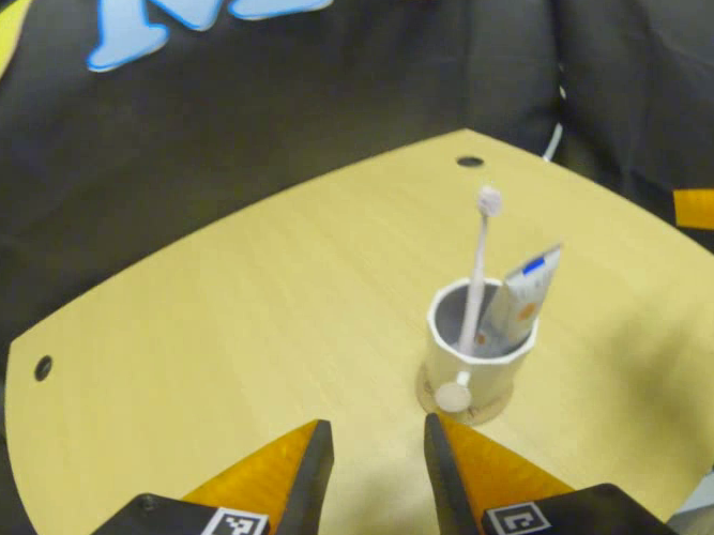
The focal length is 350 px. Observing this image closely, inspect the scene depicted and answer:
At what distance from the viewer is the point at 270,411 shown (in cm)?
29.9

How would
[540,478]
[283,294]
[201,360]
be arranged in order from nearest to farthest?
[540,478], [201,360], [283,294]

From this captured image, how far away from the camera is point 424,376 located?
304 millimetres

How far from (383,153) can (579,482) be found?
0.667 meters

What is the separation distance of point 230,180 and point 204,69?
0.723 feet

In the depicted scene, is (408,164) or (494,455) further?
(408,164)

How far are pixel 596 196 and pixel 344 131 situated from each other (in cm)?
46.5

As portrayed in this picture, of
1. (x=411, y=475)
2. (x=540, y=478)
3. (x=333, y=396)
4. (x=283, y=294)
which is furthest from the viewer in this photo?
(x=283, y=294)

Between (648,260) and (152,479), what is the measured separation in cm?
69.0

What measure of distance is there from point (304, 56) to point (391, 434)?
0.587m

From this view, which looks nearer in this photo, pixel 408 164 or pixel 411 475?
pixel 411 475

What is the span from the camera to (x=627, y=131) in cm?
51.2

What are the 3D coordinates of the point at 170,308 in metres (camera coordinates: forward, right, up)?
(0.429, -0.263, -0.062)

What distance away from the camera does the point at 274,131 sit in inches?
20.13

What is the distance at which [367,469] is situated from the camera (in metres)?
0.242

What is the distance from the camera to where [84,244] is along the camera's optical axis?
44.3 cm

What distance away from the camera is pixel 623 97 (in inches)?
17.93

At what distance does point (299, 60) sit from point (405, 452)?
1.966 feet

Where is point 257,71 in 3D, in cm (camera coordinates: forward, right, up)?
(42.8, -15.4, 34.3)

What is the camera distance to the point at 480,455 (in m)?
0.100

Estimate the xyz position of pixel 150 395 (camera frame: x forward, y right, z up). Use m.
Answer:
(0.326, -0.247, -0.167)

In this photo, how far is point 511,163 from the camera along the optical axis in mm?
587

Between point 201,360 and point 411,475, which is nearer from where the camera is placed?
point 411,475
